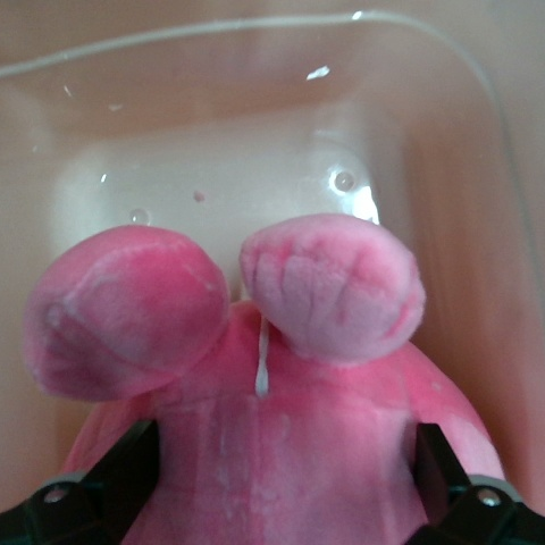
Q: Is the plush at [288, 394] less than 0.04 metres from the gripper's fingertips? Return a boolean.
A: True
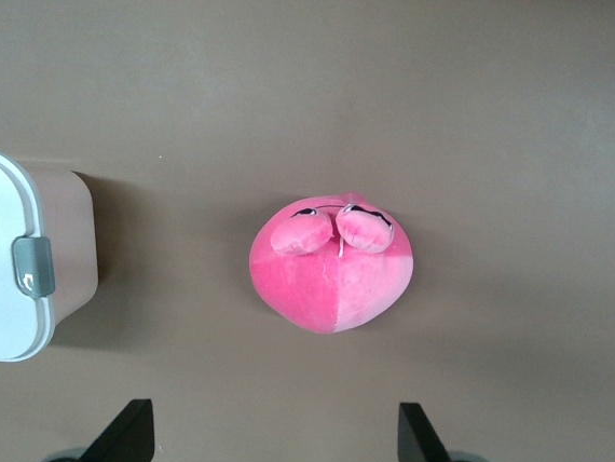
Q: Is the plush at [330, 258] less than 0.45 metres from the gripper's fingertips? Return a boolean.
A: True
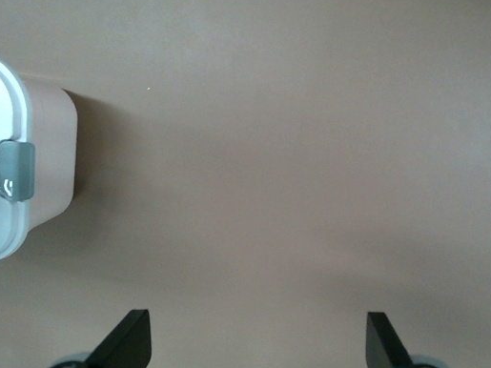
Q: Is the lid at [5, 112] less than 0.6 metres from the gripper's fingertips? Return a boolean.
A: True
